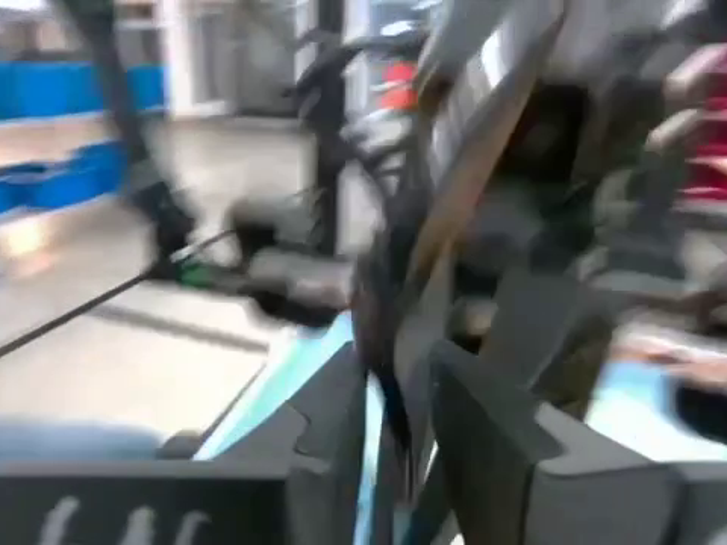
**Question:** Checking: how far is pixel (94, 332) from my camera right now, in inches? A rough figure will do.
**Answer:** Approximately 78 inches

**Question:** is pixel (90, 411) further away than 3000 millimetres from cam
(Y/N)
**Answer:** N

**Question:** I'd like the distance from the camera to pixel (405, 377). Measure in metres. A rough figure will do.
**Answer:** Approximately 0.12 metres

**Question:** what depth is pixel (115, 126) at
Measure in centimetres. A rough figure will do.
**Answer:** Approximately 61 centimetres

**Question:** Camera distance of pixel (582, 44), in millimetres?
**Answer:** Approximately 111 millimetres

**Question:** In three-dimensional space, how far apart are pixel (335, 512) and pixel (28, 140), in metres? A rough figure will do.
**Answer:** Approximately 3.41 metres

